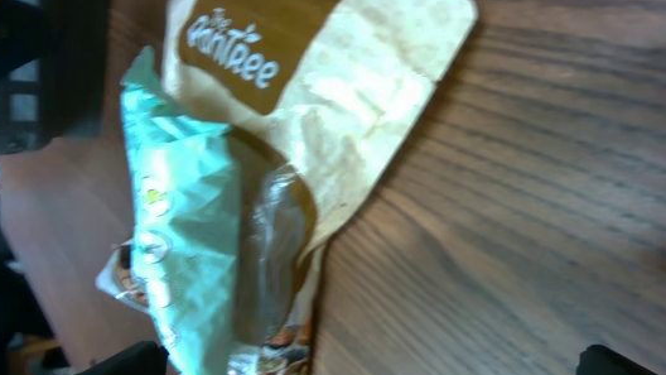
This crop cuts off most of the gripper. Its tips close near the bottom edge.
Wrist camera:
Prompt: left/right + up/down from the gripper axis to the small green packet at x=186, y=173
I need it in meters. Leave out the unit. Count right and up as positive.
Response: [-0.059, 0.031]

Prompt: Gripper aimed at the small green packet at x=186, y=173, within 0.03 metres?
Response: Nope

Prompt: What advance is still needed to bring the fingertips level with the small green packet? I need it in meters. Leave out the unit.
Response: 0.045

